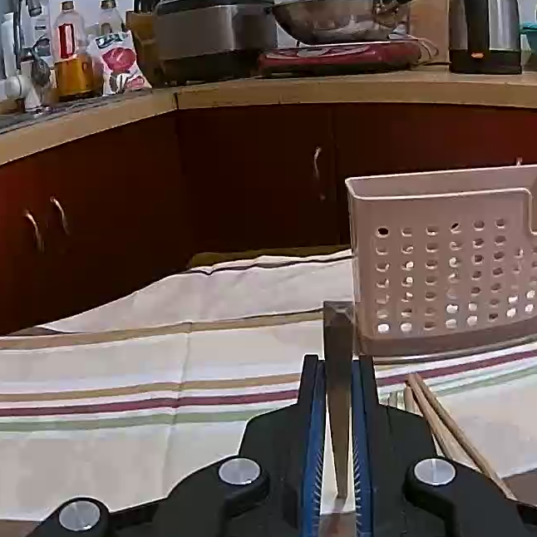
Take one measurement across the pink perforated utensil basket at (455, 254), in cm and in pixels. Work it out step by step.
Actual size ≈ 15.2 cm
Opposite edges: (454, 170), (468, 348)
Size in the image = √((468 - 454)² + (348 - 170)²) = 179 px
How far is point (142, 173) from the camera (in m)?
0.933
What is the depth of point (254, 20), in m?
1.111
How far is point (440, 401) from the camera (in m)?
0.368
